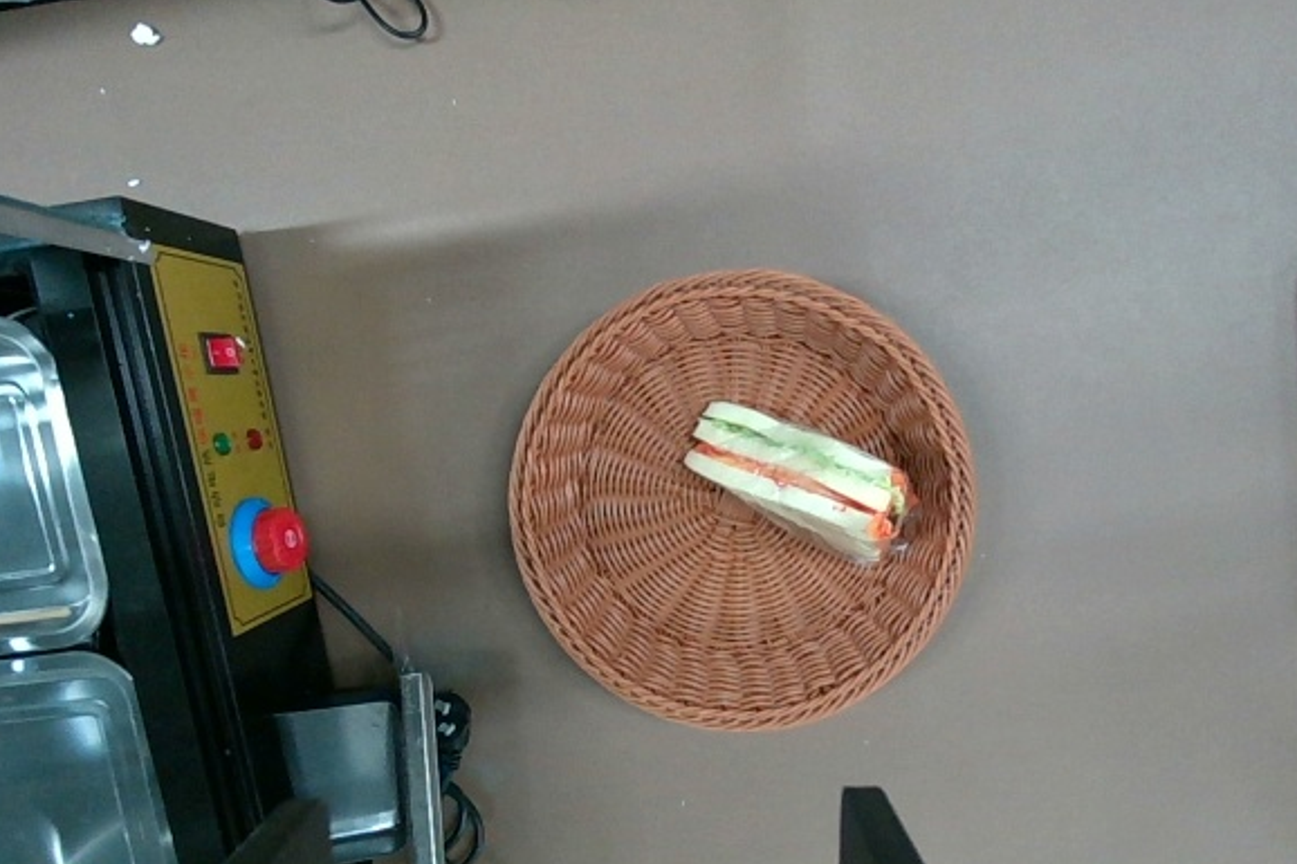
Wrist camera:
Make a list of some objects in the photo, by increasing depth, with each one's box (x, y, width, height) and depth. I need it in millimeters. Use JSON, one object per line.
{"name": "wrapped sandwich", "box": [684, 402, 232, 161], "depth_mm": 488}
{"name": "round wicker basket", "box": [509, 272, 467, 457], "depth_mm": 601}

